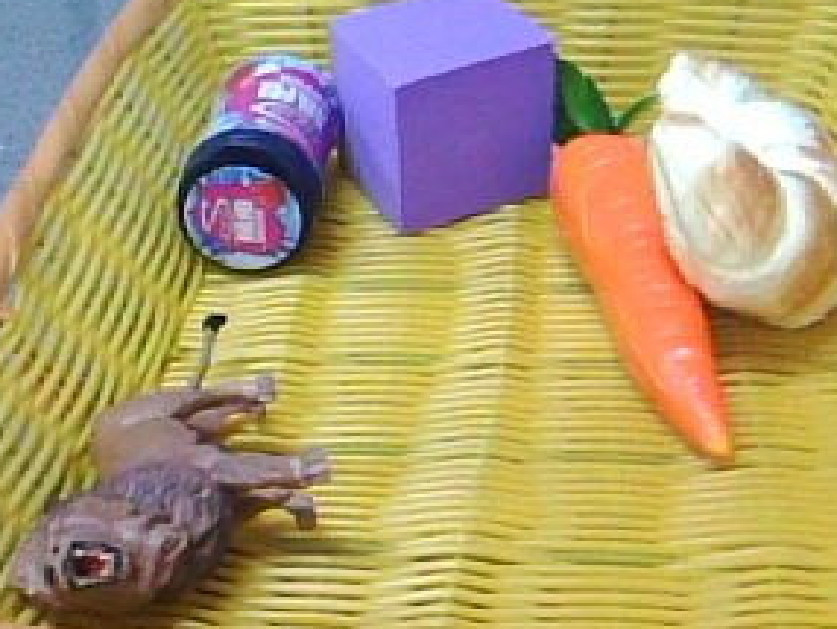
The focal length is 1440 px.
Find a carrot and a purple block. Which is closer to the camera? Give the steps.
Carrot: pixel (639, 288), depth ≈ 43.5 cm
Purple block: pixel (446, 100), depth ≈ 48.1 cm
Compare the depths: 43.5 < 48.1
Closer to the camera: carrot
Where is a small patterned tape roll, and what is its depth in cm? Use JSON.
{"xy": [259, 162], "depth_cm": 46.9}
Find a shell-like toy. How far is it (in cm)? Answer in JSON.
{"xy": [756, 185], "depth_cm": 40.5}
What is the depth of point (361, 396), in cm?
43.7
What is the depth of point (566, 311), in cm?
46.6
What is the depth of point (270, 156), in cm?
46.9
